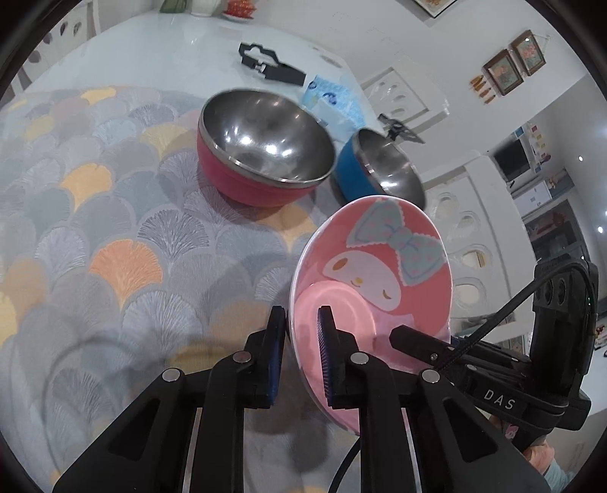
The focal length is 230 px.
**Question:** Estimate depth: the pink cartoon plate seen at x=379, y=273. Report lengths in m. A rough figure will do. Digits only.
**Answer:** 0.18

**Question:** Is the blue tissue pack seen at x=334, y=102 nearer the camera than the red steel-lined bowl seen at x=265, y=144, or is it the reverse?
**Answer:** red steel-lined bowl

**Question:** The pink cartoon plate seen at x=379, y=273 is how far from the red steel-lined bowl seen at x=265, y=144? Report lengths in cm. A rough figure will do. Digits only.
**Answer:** 16

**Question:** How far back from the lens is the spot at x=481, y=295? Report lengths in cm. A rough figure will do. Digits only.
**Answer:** 31

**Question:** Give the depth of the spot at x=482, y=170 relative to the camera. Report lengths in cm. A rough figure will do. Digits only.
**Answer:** 33

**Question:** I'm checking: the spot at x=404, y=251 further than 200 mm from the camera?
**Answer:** No.

